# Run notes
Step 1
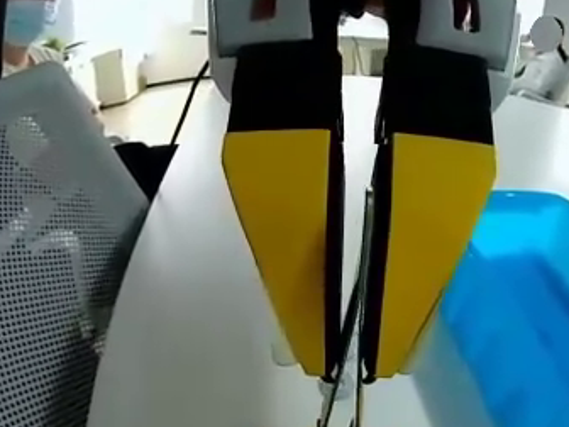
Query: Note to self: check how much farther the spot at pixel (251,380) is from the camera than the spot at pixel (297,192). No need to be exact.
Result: That's about 0.09m.
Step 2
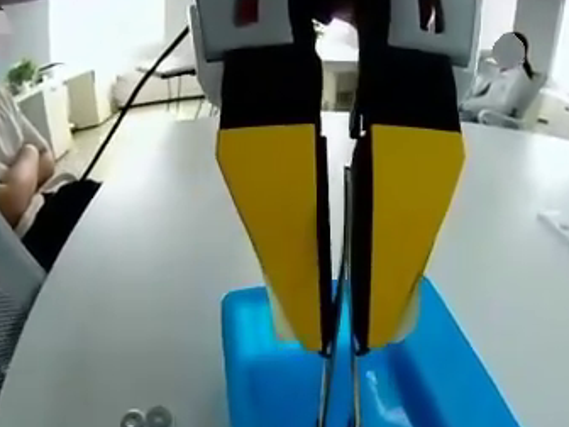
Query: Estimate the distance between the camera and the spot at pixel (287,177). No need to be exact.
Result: Depth: 0.07m.
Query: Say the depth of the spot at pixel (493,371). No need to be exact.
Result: Depth: 0.19m.
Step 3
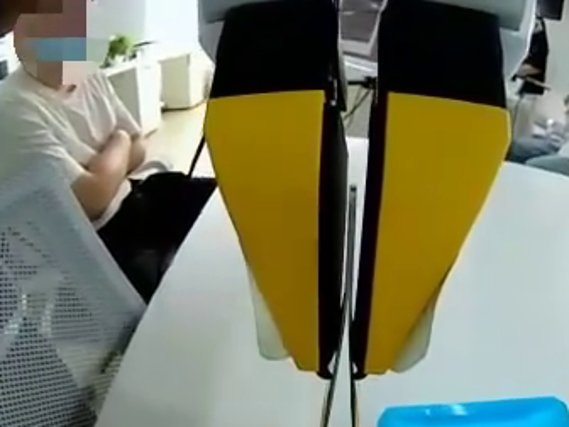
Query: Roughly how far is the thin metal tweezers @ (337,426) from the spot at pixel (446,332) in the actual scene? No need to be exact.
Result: Straight line: 0.13m.
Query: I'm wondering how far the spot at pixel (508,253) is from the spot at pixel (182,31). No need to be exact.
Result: Close to 4.63m.
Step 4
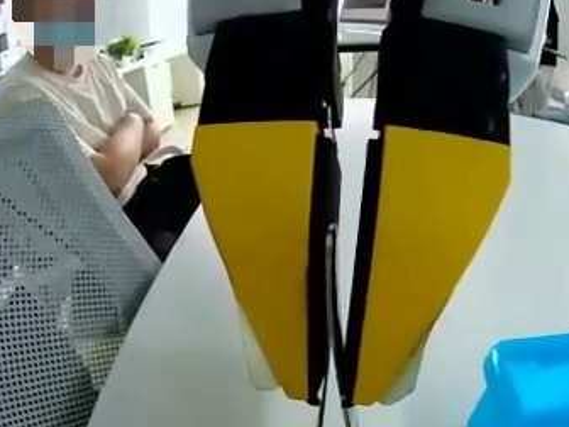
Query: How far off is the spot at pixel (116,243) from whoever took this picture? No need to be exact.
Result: It's about 0.24m away.
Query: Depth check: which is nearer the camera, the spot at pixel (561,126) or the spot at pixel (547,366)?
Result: The spot at pixel (547,366) is nearer the lens.
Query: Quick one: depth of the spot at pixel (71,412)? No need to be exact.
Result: 0.16m, roughly.
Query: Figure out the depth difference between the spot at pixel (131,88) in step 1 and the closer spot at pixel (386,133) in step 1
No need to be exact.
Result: 3.74m.
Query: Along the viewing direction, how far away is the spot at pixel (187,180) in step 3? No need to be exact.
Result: I'd say 0.97m.
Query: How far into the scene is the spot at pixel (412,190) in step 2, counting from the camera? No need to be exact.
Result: Approximately 0.07m.
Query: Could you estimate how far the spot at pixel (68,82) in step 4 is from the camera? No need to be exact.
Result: The depth is 0.63m.
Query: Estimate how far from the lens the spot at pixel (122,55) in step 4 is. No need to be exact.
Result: It's 3.09m away.
